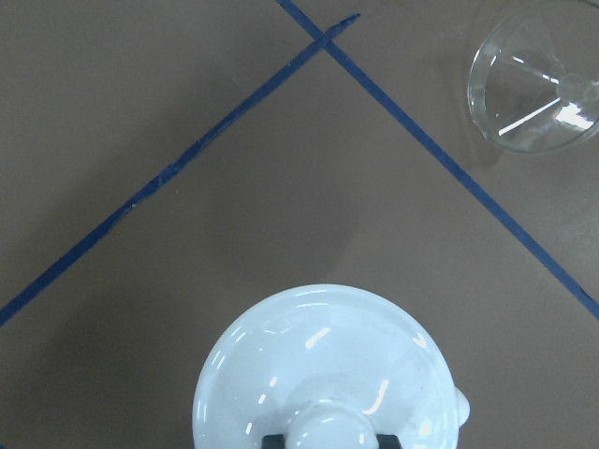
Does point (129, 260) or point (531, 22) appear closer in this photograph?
point (129, 260)

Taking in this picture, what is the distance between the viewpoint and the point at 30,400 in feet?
1.032

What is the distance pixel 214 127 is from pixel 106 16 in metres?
0.129

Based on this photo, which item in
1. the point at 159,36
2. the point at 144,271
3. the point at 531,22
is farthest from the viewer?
the point at 531,22

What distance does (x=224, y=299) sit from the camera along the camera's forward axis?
1.084ft

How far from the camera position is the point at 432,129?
360 millimetres

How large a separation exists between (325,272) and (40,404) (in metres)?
0.230

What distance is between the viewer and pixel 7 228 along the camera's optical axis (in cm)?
32.9

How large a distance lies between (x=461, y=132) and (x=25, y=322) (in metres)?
0.371

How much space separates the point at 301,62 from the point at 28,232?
25.3cm

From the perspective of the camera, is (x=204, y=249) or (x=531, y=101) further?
(x=531, y=101)

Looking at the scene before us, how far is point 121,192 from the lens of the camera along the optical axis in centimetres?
33.8

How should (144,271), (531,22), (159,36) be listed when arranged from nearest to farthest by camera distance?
(144,271) → (159,36) → (531,22)

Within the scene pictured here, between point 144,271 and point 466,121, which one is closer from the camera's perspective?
point 144,271

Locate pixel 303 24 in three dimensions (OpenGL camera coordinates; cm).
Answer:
(0.4, 17.0, -36.5)

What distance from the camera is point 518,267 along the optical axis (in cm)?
34.6

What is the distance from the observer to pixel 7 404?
0.314 m

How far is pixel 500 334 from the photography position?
338 mm

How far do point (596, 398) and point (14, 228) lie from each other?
1.531 feet

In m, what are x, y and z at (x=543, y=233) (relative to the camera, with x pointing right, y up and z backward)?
(0.198, -0.006, -0.352)

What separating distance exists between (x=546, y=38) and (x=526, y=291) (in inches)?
8.75

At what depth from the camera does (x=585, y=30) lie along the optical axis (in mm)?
383

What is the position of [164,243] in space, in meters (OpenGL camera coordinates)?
(-0.104, -0.013, -0.334)
